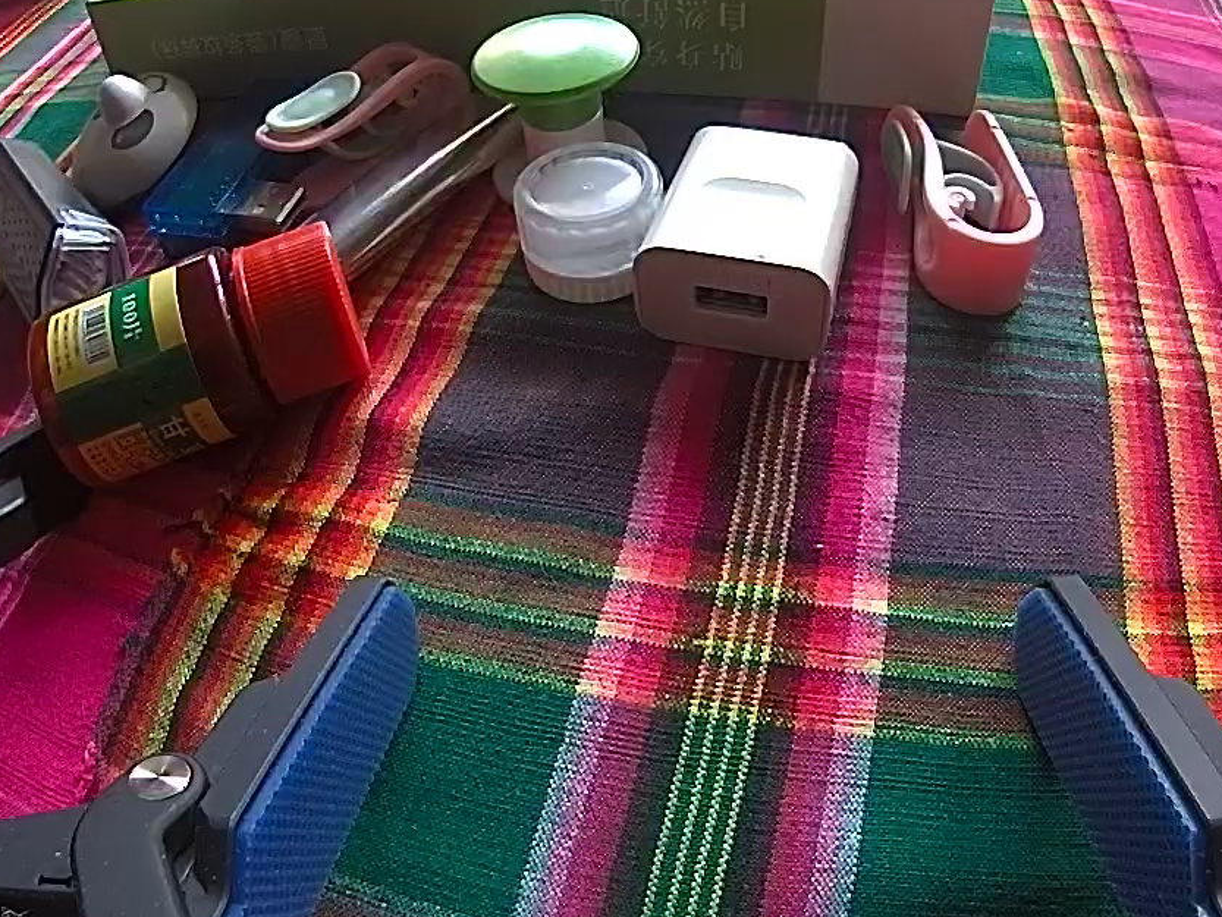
To crop the white charger out of this picture while leaving the pink clip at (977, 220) in, which edge, right or left, should the crop come from?
Answer: Left
Leave the rightmost of the two items and take the other. Which one gets taken, the pill bottle at (179, 358) or the pink clip?
Answer: The pill bottle
Cropping away the upper part of the picture bit by bit, which of the pill bottle at (179, 358) or the pink clip is the last to remain?
Answer: The pill bottle
If you stood behind the lens, would the pill bottle at (179, 358) be on your right compared to the white charger?
Answer: No
